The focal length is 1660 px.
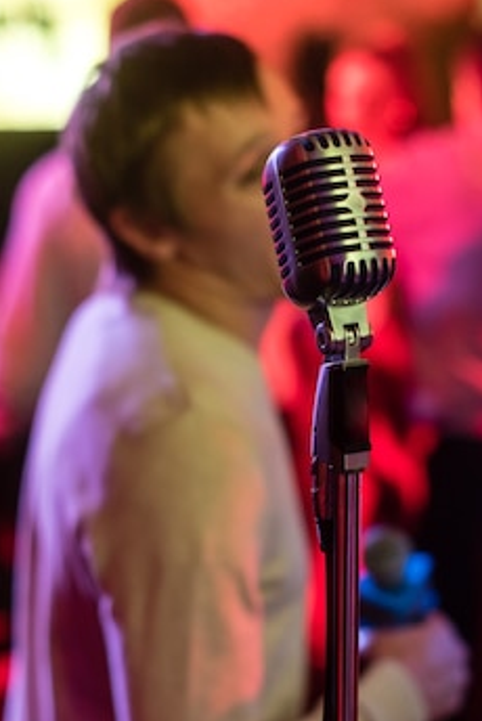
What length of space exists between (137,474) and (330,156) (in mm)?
417

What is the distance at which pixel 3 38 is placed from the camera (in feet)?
19.2

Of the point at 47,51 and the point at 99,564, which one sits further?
the point at 47,51

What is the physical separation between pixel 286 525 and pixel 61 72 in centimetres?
475

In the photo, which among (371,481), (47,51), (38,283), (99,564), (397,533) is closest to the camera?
(99,564)

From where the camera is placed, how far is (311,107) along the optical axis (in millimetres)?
4795

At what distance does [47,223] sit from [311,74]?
131 inches

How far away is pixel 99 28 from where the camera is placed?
19.5 feet

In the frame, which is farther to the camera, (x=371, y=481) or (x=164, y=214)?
(x=371, y=481)

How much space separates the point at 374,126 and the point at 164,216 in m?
3.27

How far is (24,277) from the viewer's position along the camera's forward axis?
318cm

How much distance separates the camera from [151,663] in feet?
4.12

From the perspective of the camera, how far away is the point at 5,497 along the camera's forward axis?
485 cm

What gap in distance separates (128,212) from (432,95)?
5.24 metres

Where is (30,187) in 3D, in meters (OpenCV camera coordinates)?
(-0.46, -0.38, 3.68)

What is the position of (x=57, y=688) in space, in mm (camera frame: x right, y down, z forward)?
(-157, 281, 1414)

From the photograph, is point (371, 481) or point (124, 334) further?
point (371, 481)

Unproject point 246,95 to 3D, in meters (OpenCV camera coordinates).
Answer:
(0.00, -0.23, 1.44)

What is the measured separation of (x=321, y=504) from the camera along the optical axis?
1.00 m

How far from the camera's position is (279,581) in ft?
4.61

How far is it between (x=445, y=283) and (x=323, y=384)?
2261 millimetres

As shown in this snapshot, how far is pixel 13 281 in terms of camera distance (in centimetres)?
327

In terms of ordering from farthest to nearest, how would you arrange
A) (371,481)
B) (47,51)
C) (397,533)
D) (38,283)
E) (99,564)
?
(47,51)
(371,481)
(38,283)
(397,533)
(99,564)
